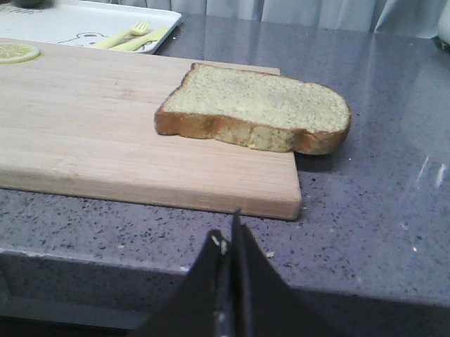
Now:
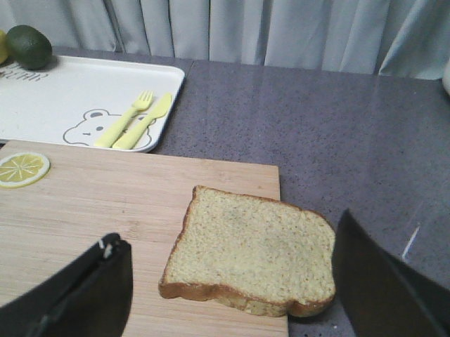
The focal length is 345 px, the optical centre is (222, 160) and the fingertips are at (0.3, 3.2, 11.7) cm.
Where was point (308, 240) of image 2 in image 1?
[314, 98]
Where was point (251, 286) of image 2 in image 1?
[255, 118]
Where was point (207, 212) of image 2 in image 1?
[206, 78]
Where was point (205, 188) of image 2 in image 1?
[204, 65]
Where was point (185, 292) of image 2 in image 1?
[183, 124]
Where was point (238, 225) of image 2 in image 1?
[240, 86]
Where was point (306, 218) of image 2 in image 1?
[311, 87]
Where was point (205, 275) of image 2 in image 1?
[206, 110]
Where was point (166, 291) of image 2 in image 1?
[163, 121]
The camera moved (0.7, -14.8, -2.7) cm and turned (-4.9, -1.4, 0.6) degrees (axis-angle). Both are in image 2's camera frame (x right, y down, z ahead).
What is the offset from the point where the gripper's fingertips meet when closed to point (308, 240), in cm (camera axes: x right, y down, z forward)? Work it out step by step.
Match in image 1: (314, 98)
Lens distortion: small
With the camera's turn undone = (314, 98) rotated by (4.9, 1.4, -0.6) degrees = (324, 65)
Parallax in y = 65 - 240 = -175 px
Pixels from centre = 65 - 160 = -95 px
Depth = (focal length · move down - pixels from centre · move ahead) / parallax = (345 · (-14.8) - (-95) · (-2.7)) / (-175) = (-5106 - 256.5) / (-175) = -5362.5 / (-175) = 30.6 cm
Right of the camera = (x - centre x) · depth / focal length = (308 - 222) · 30.6 / 345 = 7.6 cm
Down from the camera = (y - centre y) · depth / focal length = (240 - 160) · 30.6 / 345 = 7.1 cm
Offset = (right, down, depth) - fingertips = (7.6, 7.1, 30.6) - (0.3, 3.2, 11.7) = (7.3, 3.9, 18.9) cm
Between the fingers? no
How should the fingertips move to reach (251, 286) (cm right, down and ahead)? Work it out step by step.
Match in image 1: (255, 118)
Lens distortion: small
With the camera's turn undone = (255, 118) rotated by (4.9, 1.4, -0.6) degrees = (263, 87)
Parallax in y = 87 - 286 = -199 px
Pixels from centre = 87 - 160 = -73 px
Depth = (focal length · move down - pixels from centre · move ahead) / parallax = (345 · (-14.8) - (-73) · (-2.7)) / (-199) = (-5106 - 197.1) / (-199) = -5303.1 / (-199) = 26.6 cm
Right of the camera = (x - centre x) · depth / focal length = (251 - 222) · 26.6 / 345 = 2.2 cm
Down from the camera = (y - centre y) · depth / focal length = (286 - 160) · 26.6 / 345 = 9.7 cm
Offset = (right, down, depth) - fingertips = (2.2, 9.7, 26.6) - (0.3, 3.2, 11.7) = (1.9, 6.5, 14.9) cm
Between the fingers? no
